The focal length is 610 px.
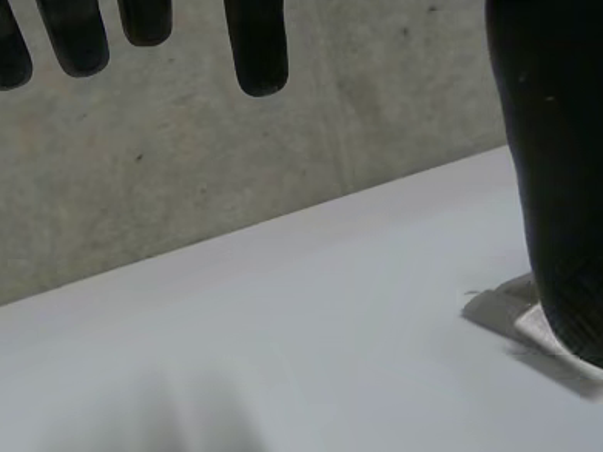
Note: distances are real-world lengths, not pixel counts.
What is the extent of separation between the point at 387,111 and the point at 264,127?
5.49 inches

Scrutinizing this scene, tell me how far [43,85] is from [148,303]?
23.4 centimetres

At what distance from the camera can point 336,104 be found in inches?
25.41

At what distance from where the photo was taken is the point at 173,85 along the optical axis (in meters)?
0.59

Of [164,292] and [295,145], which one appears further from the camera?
[295,145]

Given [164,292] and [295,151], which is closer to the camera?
[164,292]

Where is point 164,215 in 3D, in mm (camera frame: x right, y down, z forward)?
(-139, -11, 605)

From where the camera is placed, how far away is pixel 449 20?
0.67m

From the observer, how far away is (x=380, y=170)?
674 mm

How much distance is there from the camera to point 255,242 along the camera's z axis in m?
0.58

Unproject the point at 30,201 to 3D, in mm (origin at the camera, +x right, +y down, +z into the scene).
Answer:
(-260, -24, 562)

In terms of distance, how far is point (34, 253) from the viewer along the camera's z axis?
0.57 metres

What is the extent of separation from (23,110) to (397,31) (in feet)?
1.27

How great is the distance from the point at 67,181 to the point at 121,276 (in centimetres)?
10.6

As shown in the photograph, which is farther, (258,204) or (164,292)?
(258,204)

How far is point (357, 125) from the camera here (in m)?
0.66

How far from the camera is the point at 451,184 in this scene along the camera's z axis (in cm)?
61.1

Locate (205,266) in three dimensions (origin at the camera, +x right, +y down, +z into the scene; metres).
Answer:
(-0.087, 0.036, 0.543)

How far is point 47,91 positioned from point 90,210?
11.8 cm

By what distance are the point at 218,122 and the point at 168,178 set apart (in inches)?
2.94

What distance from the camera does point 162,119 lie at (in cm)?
59.0
